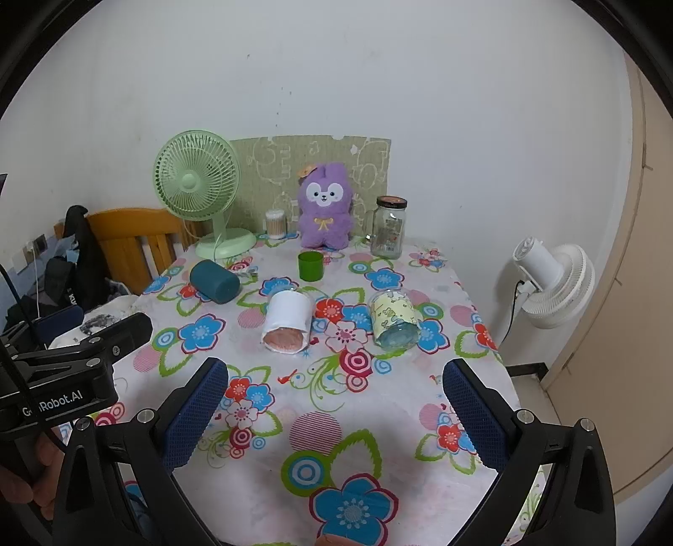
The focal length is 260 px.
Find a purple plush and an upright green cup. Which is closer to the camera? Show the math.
Purple plush: at (324, 205), depth ≈ 61.2 cm
Upright green cup: at (311, 266), depth ≈ 51.0 cm
Compare the depths: 51.0 < 61.2
Closer to the camera: upright green cup
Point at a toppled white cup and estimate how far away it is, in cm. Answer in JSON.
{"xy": [287, 320], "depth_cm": 33.7}
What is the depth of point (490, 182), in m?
0.627
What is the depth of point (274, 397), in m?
0.300
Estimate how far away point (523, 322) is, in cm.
92.5
